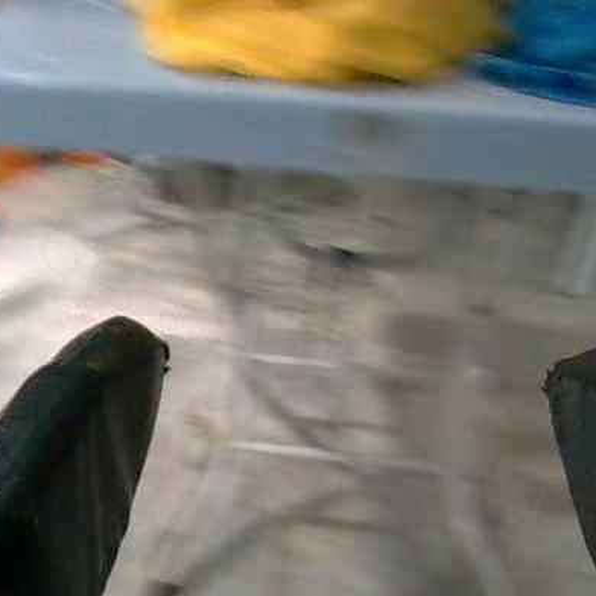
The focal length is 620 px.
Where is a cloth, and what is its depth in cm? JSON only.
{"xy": [330, 41], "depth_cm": 36.5}
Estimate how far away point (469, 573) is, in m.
0.949
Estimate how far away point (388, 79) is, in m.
0.371
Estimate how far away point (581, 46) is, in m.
0.399
